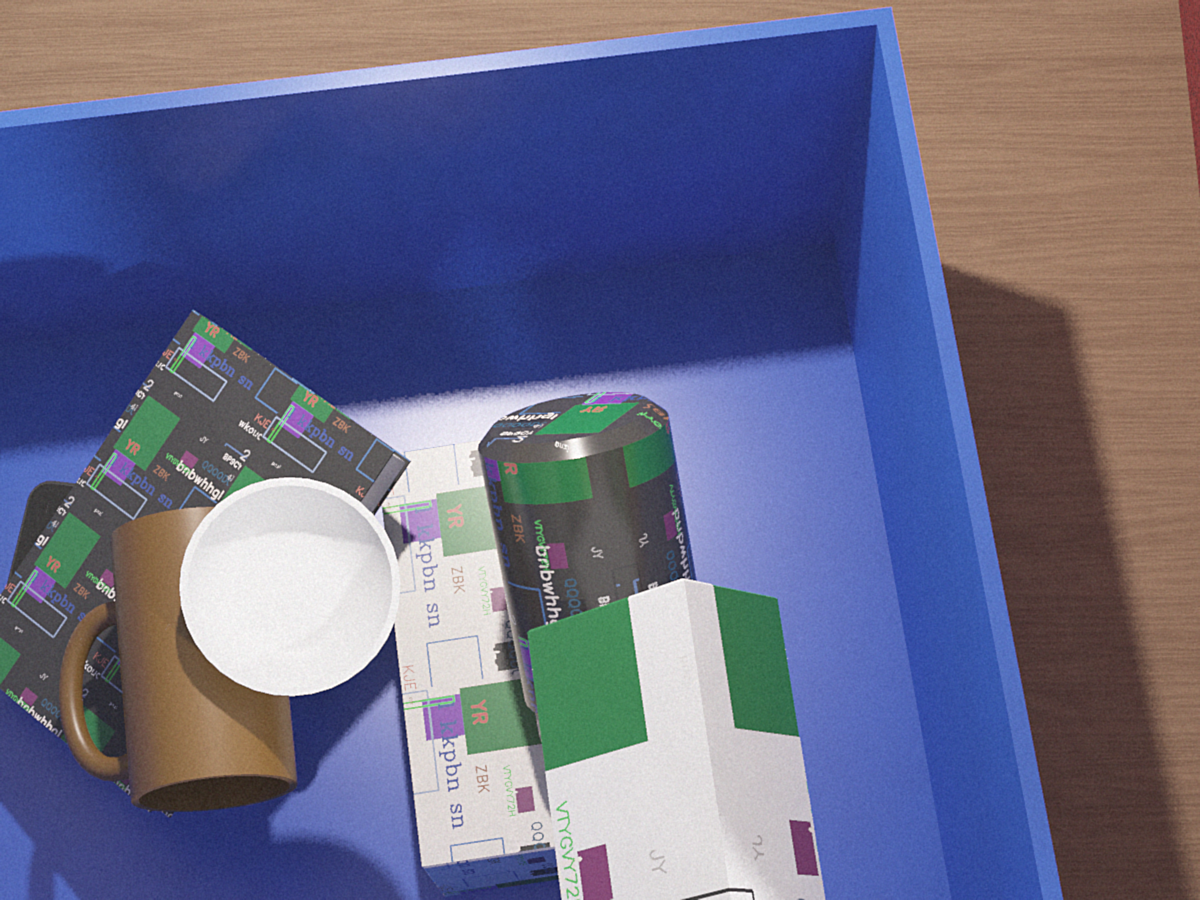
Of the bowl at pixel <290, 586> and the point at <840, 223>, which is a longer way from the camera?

point at <840, 223>

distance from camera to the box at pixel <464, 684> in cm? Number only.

121

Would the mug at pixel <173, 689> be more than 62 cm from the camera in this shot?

Yes.

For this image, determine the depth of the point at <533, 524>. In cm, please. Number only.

112

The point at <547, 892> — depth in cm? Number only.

125

